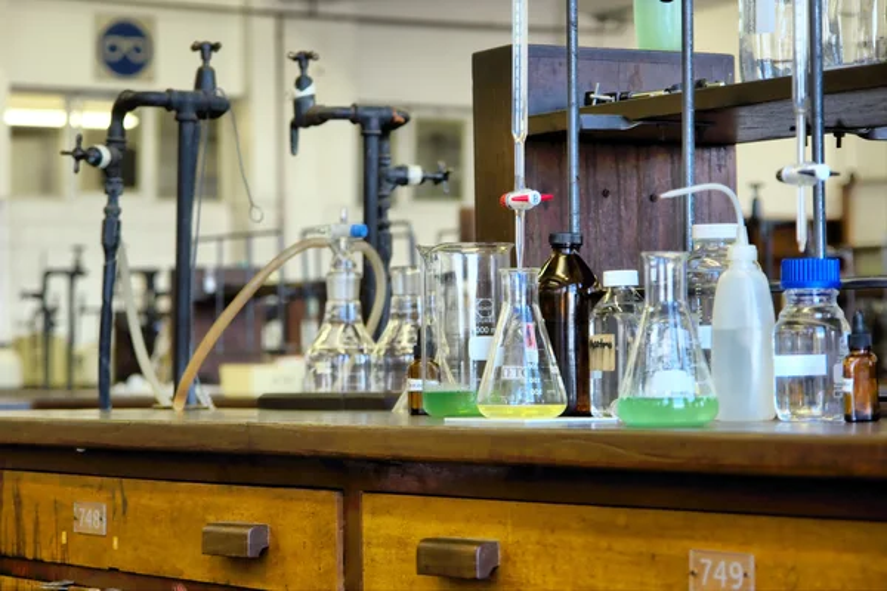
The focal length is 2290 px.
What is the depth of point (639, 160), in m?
2.500
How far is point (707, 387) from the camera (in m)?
1.878
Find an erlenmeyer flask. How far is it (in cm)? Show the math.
Location: (665, 355)
Endpoints: (664, 253), (667, 426)
Span in pixels = sqrt((667 - 664)^2 + (426 - 253)^2) = 173 px
True span ≈ 14.3 cm
Distance from the camera = focal length * true span / span in pixels = 2290 * 14.3 / 173 = 189.3 cm
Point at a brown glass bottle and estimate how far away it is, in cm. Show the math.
Location: (569, 315)
Endpoints: (562, 232), (577, 415)
Span in pixels = sqrt((577 - 562)^2 + (415 - 232)^2) = 184 px
True span ≈ 16.7 cm
Distance from the camera = focal length * true span / span in pixels = 2290 * 16.7 / 184 = 207.8 cm
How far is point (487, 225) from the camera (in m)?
2.538
